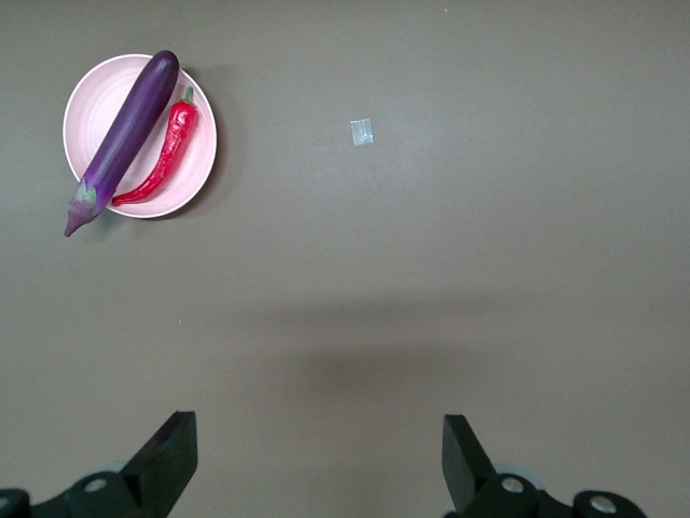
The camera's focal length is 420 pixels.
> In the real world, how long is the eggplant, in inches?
9.6
